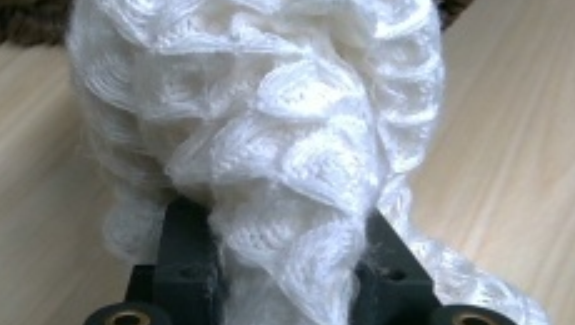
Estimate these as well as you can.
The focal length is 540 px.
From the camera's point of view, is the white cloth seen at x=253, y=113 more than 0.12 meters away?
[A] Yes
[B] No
[B] No
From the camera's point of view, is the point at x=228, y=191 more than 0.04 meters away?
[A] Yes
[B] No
[A] Yes
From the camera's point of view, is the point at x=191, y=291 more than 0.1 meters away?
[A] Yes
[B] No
[B] No
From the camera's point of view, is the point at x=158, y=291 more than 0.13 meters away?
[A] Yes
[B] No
[B] No
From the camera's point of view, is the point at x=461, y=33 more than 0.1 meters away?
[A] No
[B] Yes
[B] Yes
